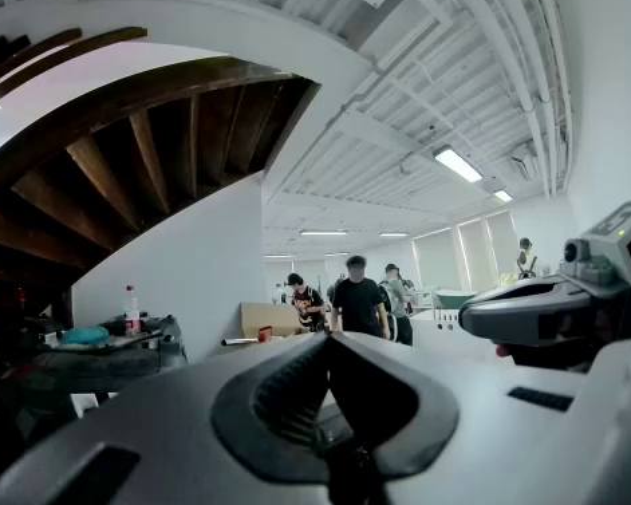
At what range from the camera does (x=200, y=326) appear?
1.62 metres

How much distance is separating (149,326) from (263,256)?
122.5 cm

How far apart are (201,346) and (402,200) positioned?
3.91 metres

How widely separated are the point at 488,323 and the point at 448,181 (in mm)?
3690

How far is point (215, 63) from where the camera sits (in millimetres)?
648

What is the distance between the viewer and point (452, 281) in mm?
5565

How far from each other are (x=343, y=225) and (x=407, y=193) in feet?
6.45

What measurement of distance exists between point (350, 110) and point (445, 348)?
12.531 feet

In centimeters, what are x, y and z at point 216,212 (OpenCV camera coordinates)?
(-95.4, -37.5, 181.6)

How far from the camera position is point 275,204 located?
3.06m

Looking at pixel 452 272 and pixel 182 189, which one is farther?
pixel 452 272

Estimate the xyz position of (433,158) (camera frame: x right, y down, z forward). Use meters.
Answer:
(1.364, -1.077, 1.973)

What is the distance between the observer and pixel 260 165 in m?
2.02

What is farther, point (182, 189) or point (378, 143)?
point (378, 143)

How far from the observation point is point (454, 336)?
2861 mm

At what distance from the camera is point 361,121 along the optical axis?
146.6 cm

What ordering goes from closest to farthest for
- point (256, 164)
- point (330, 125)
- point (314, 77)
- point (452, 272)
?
point (314, 77) → point (330, 125) → point (256, 164) → point (452, 272)

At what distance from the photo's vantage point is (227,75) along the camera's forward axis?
67.6 cm

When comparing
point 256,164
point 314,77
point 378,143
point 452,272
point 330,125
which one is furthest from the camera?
point 452,272

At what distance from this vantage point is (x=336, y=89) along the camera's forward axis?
0.99 metres

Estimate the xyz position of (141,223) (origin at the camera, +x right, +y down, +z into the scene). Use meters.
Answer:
(-1.429, -0.216, 1.368)

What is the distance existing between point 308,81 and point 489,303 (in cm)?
153.8
